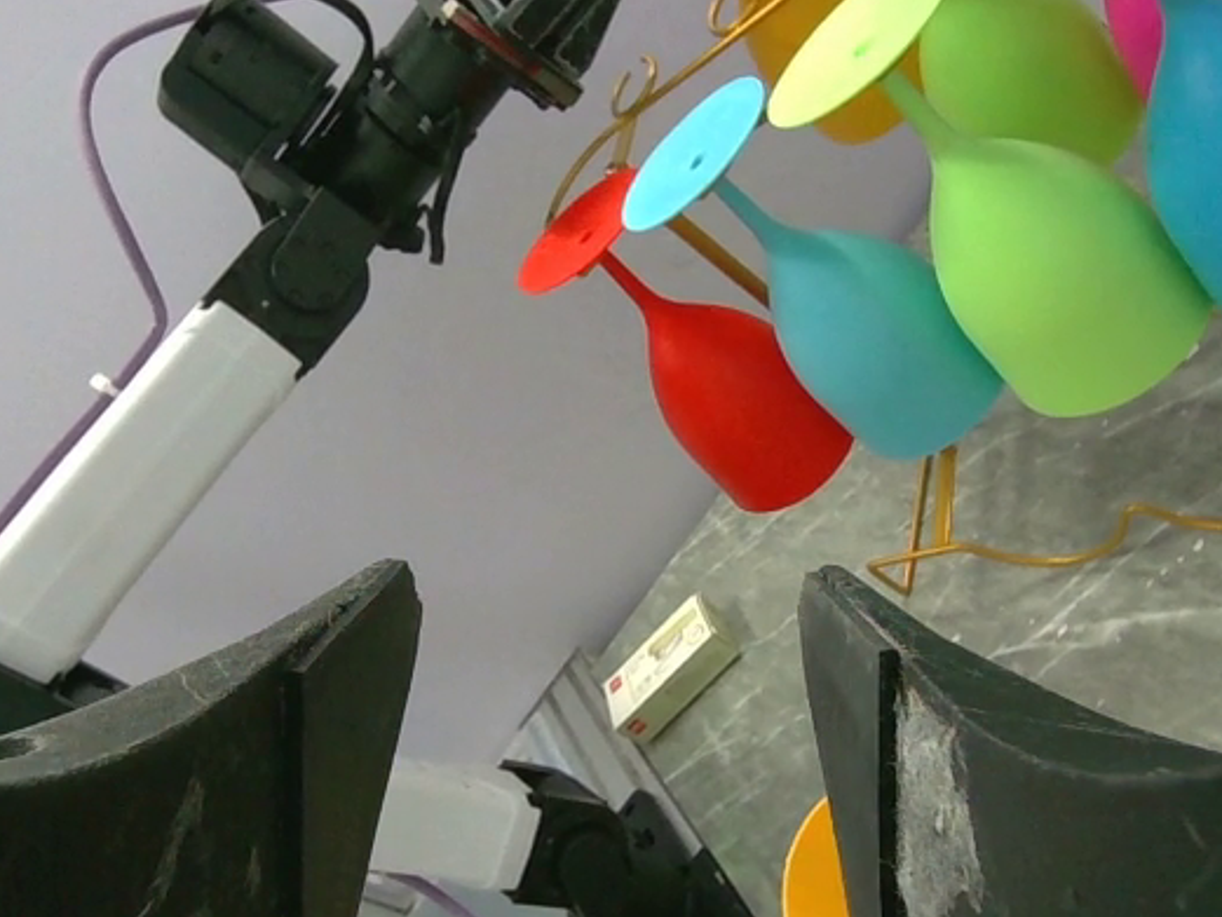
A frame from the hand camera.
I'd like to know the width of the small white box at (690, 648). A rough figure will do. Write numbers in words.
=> Six centimetres
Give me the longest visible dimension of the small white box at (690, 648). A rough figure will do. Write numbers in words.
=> Twelve centimetres
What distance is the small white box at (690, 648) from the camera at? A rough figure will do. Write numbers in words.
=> Sixty-nine centimetres
